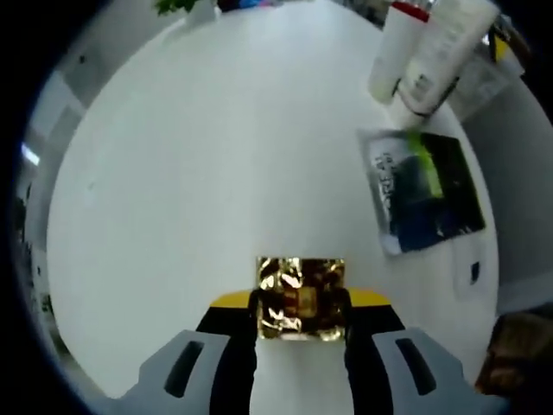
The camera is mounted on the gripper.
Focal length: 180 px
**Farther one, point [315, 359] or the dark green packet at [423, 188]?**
dark green packet at [423, 188]

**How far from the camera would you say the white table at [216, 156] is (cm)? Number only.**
15.3

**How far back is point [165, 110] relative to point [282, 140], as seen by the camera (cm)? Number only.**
2.4

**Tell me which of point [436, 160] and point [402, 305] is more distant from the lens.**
point [436, 160]

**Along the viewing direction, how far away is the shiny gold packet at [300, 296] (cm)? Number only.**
11.8

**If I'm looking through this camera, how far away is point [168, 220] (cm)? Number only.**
13.9

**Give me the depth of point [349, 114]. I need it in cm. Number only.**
16.2

